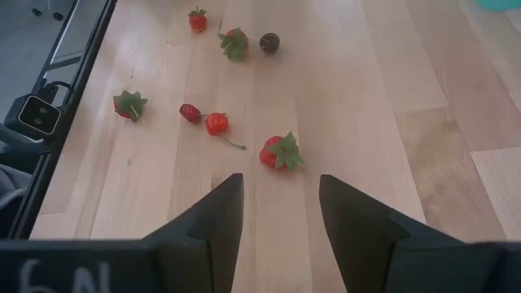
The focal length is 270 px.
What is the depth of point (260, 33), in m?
0.355
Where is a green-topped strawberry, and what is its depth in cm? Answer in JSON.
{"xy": [129, 102], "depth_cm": 32.7}
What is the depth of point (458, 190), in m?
0.208
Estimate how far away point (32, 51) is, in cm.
226.2
